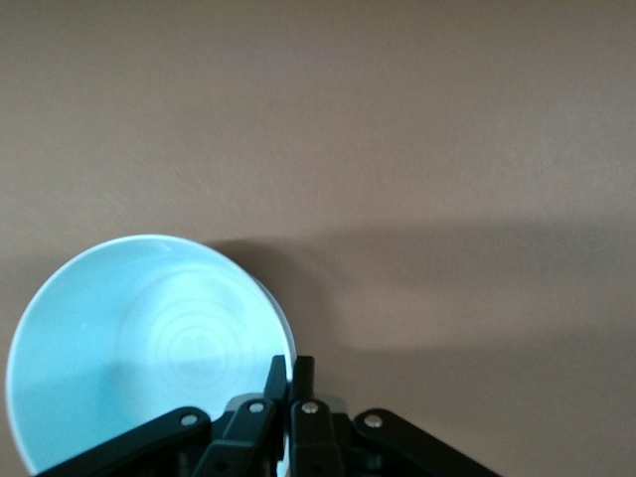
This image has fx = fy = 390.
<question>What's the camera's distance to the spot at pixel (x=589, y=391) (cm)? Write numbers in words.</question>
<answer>eighteen centimetres</answer>
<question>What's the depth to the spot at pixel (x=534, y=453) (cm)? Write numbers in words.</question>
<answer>eighteen centimetres</answer>
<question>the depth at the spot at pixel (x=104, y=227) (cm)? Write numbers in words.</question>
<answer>nineteen centimetres</answer>
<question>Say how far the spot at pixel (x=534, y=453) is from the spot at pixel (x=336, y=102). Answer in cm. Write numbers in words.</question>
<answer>nineteen centimetres</answer>
